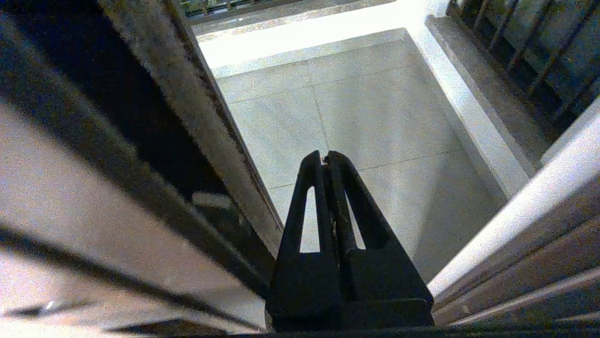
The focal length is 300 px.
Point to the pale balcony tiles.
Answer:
(365, 103)

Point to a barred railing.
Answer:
(529, 42)

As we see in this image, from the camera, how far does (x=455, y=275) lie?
0.515 meters

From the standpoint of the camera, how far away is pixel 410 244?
3.666ft
